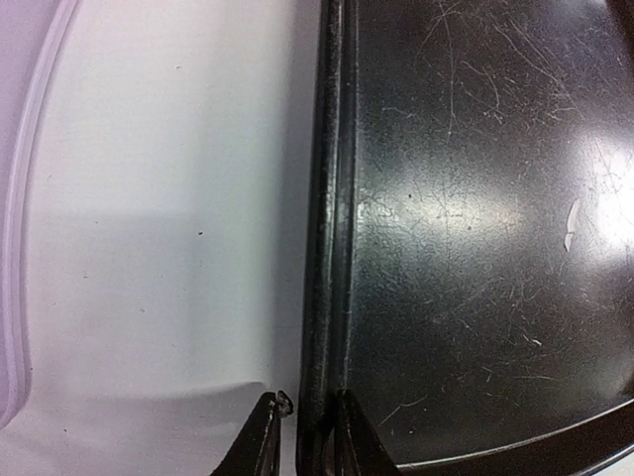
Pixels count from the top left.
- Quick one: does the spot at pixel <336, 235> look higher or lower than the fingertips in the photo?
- Higher
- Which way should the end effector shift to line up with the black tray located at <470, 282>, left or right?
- Right
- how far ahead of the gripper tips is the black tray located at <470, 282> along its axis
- About 2.7 centimetres
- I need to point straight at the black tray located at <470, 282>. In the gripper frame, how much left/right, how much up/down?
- 5.6 centimetres to the right, 2.7 centimetres up
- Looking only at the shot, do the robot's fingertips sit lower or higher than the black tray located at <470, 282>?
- Lower
